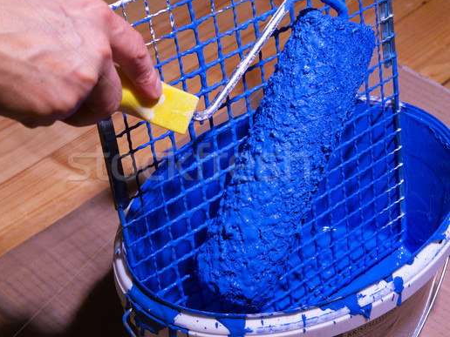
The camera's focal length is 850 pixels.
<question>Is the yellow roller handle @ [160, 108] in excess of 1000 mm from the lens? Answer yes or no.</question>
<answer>no</answer>
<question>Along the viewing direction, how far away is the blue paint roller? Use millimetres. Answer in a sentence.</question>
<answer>It's 661 mm away.</answer>
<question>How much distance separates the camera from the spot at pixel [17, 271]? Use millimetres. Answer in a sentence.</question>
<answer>I'd say 891 mm.</answer>
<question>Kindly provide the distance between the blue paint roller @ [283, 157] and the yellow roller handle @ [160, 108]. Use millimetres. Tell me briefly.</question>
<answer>About 112 mm apart.</answer>
